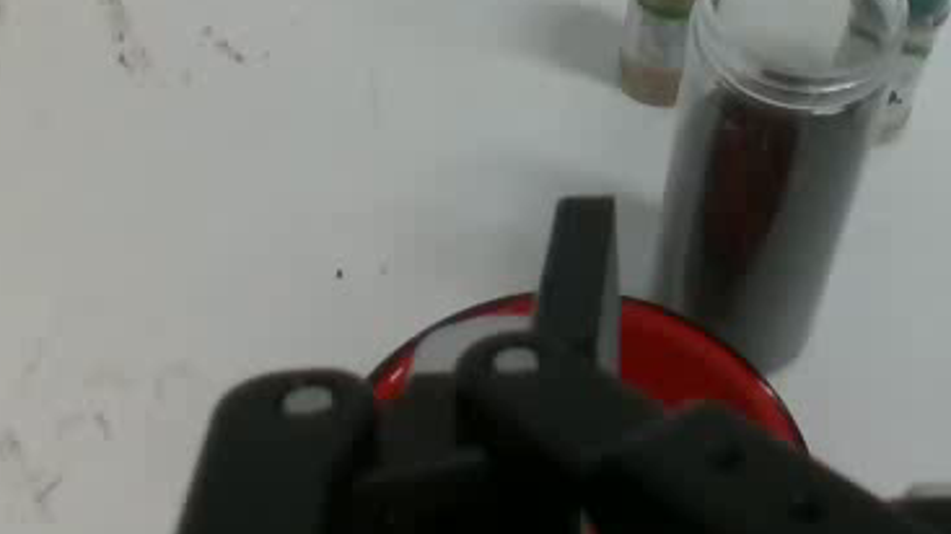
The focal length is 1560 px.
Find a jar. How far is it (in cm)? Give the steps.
Position in the image: (799, 14)
Edge pixels: (680, 111), (861, 167)
Size in pixels = sqrt((861 - 680)^2 + (167 - 111)^2) = 189 px
True size ≈ 5.9 cm
Distance from the camera = focal length * true size / size in pixels = 1560 * 5.9 / 189 = 48.7 cm
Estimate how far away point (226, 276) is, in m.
0.57
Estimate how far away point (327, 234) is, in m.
0.59
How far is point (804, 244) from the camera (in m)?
0.51
